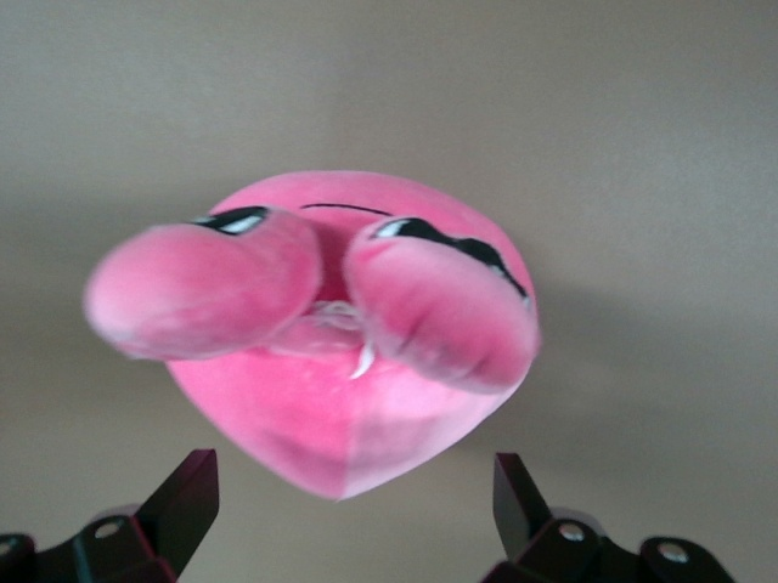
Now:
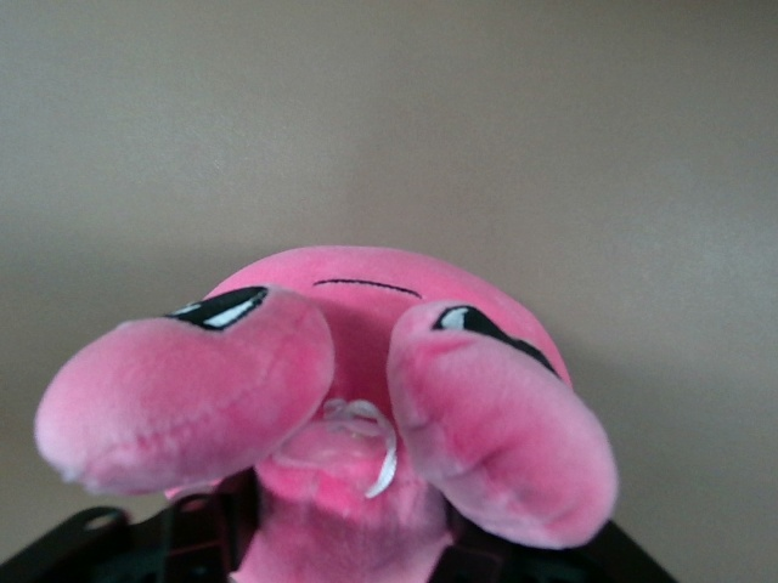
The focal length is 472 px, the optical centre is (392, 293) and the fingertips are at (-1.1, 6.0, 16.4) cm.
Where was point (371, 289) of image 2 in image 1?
[350, 212]
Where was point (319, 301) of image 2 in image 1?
[309, 221]
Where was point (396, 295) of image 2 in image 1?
[373, 217]
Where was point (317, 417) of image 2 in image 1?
[307, 313]
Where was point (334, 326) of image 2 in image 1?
[321, 242]
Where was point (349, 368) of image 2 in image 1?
[332, 278]
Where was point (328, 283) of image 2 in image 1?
[313, 207]
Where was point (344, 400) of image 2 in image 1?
[327, 301]
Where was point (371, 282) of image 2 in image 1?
[350, 206]
